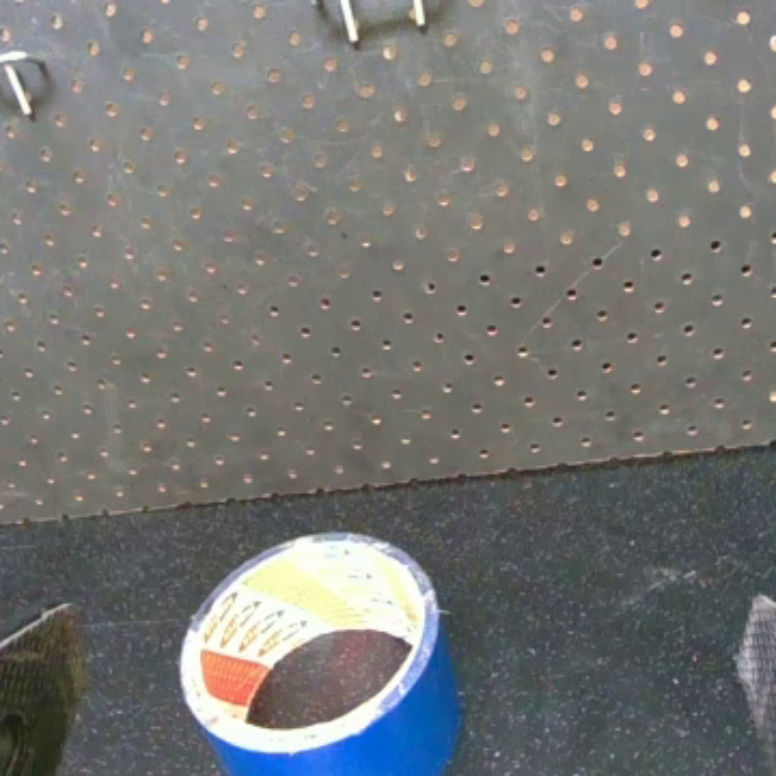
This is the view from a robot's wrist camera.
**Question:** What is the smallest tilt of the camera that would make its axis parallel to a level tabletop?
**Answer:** about 30°

